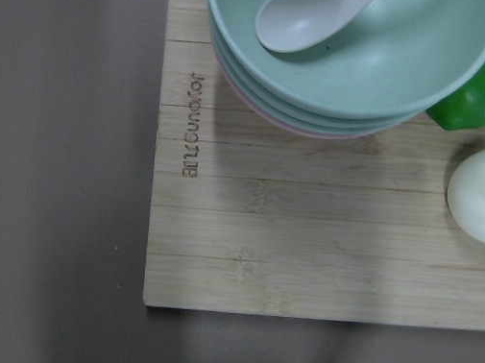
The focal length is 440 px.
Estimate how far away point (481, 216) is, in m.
0.266
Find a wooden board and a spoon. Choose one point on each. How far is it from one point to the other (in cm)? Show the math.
Wooden board: pixel (289, 224), depth ≈ 29.2 cm
Spoon: pixel (306, 12), depth ≈ 23.7 cm
Gap in the image plane ≈ 12.5 cm
Depth gap = 29.2 - 23.7 = 5.5 cm
Total distance = sqrt(gap in the image plane^2 + depth gap^2) = sqrt(12.5^2 + 5.5^2) = 13.7 cm
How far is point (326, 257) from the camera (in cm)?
28.9
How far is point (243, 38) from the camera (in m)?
0.233
